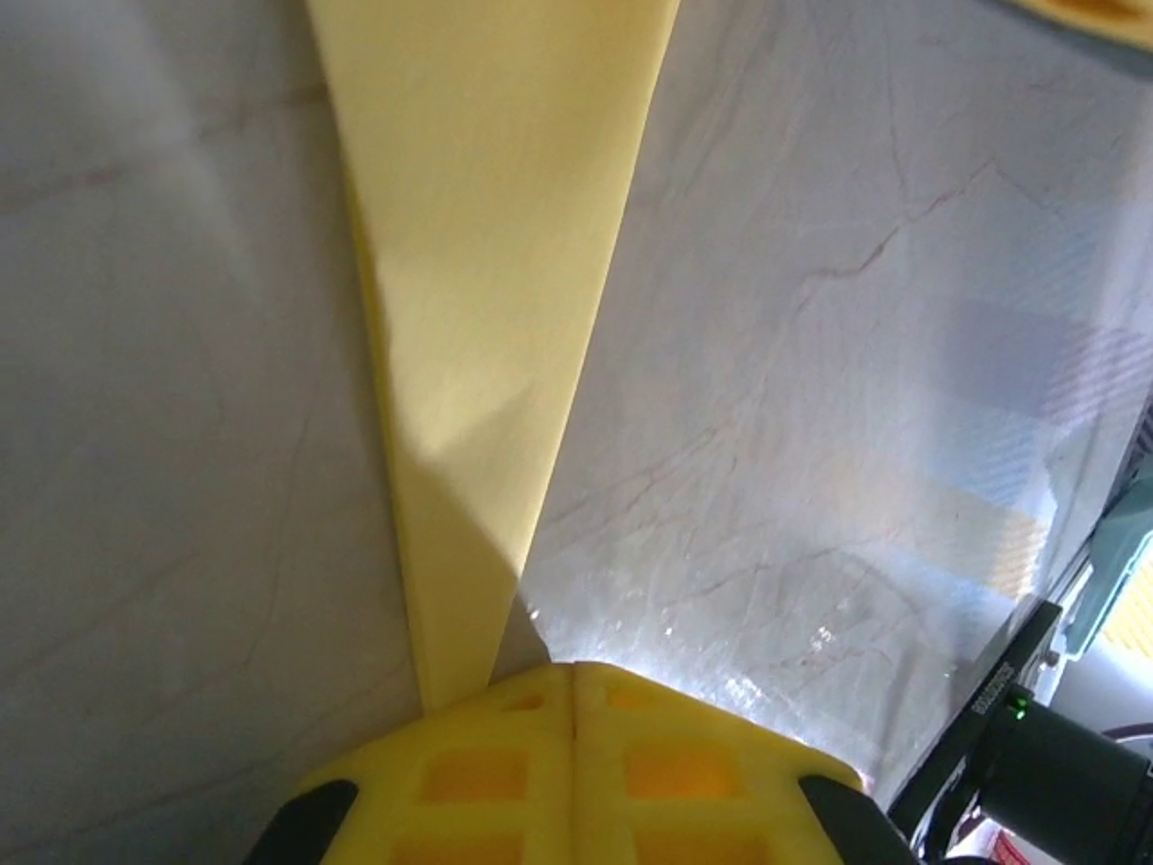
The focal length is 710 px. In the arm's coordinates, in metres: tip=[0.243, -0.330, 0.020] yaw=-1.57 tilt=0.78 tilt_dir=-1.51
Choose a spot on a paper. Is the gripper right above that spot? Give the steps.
Paper: at (490, 118)
Going straight down, the gripper lands at: (559, 693)
Gap right in the picture ≈ -0.009 m
Gap up in the picture ≈ 0.070 m
Picture right, in the arm's axes = (cos(yaw), sin(yaw)) = (cos(-1.57), sin(-1.57)) = (0.001, -1.000)
Picture up, in the arm's axes = (-sin(yaw), cos(yaw)) = (1.000, 0.001)
Move = gap right · picture right + gap up · picture up = -0.009 · (0.001, -1.000) + 0.070 · (1.000, 0.001) = (0.070, 0.009) m
Target = tip + move = (0.243, -0.330) + (0.070, 0.009) = (0.313, -0.321) m
Length of the move = √(0.070² + 0.009²) = 0.071 m
Lined up (within 0.02 m)? 0.071 ≥ 0.02, so no
